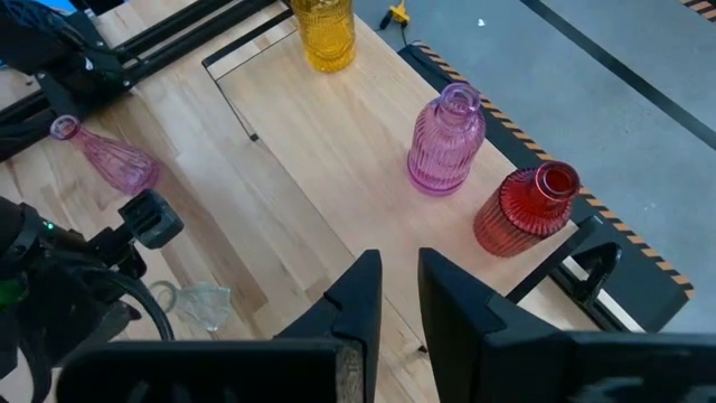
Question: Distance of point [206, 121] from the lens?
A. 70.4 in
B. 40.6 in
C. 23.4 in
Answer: C

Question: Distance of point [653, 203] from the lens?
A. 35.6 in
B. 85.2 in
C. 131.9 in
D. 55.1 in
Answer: D

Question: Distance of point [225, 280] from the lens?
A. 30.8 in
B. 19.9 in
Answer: B

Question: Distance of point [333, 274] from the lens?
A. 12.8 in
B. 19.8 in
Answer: B

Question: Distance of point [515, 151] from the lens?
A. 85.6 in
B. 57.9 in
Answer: B

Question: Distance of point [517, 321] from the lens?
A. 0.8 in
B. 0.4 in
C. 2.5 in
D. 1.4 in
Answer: C

